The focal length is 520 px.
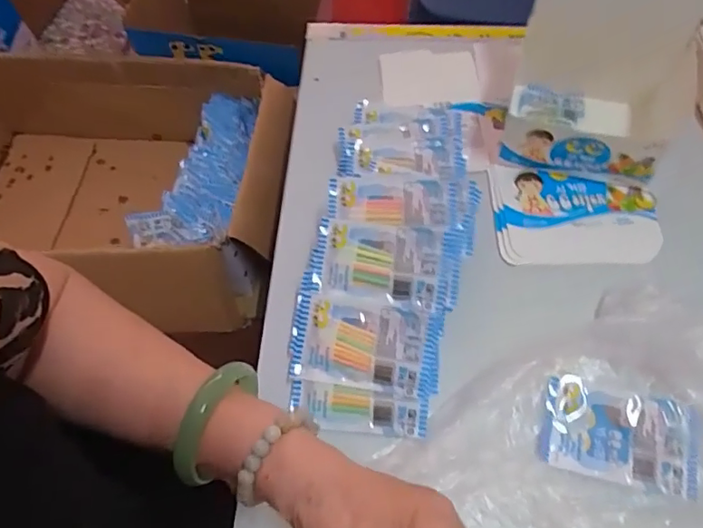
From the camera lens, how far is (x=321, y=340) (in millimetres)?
404

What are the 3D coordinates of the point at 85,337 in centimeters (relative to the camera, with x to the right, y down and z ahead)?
(-16.2, 4.5, 33.4)

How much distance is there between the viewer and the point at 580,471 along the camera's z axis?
363 mm

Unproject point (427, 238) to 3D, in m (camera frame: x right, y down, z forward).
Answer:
(0.060, -0.020, 0.410)

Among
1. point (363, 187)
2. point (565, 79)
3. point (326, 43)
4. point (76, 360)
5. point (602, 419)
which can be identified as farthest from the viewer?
point (326, 43)

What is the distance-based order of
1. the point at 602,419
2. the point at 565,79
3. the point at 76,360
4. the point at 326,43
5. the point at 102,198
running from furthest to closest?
the point at 102,198, the point at 326,43, the point at 565,79, the point at 602,419, the point at 76,360

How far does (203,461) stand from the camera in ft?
1.059

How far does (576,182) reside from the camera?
483 mm

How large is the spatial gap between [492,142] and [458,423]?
281 mm

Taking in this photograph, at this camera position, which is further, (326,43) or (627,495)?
(326,43)

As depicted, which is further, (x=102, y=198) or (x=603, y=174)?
(x=102, y=198)

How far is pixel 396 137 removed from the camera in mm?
489

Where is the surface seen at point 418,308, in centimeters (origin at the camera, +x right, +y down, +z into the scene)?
(5.2, 3.4, 40.0)

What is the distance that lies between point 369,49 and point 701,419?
0.482m

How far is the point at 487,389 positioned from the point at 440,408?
40 millimetres

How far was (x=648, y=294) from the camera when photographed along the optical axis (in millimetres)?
591

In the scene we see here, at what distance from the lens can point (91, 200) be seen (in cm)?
82.4

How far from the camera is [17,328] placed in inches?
11.30

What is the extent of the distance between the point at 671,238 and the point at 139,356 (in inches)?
21.44

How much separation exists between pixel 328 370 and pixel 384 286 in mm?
77

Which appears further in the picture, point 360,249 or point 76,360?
point 360,249

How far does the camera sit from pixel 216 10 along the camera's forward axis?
3.676ft

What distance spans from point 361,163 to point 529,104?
19.1 centimetres
